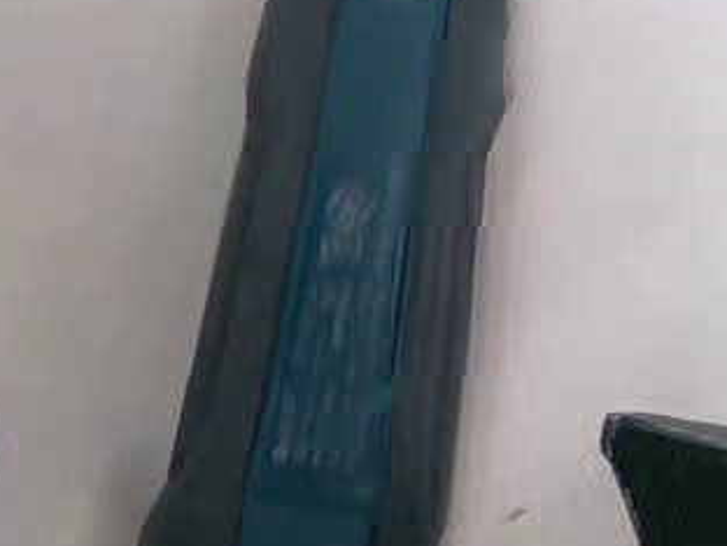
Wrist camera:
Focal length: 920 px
**Report the depth value at the spot at (513, 507). Use cm.**
12.1 centimetres

**Give the depth of the spot at (283, 115) relative to the camera. Use cm.**
11.9 centimetres

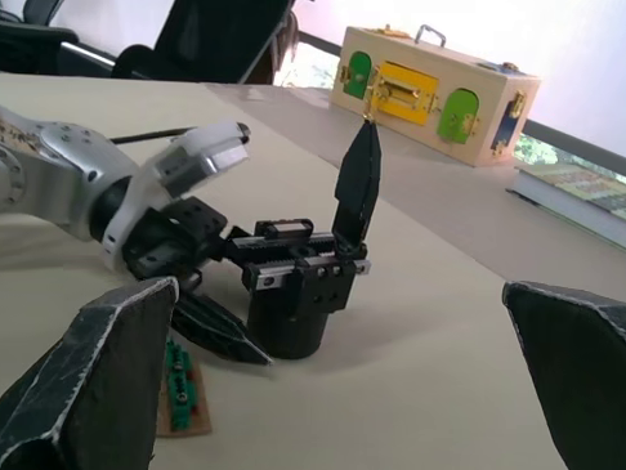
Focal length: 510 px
**Report the depth value at the spot at (482, 83). Use cm.**
71.2 centimetres

**Give the depth of the spot at (218, 448) relative to the camera. Use cm.**
22.7 centimetres

